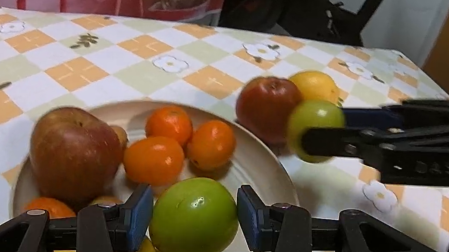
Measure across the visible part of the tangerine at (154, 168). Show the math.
Real size ~ 3.6 cm
Opposite edges: (154, 136), (154, 187)
Size in pixels = 187 - 136 = 51 px
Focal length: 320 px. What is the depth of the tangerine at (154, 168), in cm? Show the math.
Distance from the camera = focal length * real size / size in pixels = 320 * 3.6 / 51 = 22.6 cm
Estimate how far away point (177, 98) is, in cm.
33.7
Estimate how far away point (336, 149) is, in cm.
18.6
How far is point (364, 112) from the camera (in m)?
0.221
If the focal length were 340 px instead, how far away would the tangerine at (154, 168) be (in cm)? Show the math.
Distance from the camera = focal length * real size / size in pixels = 340 * 3.6 / 51 = 24.0 cm
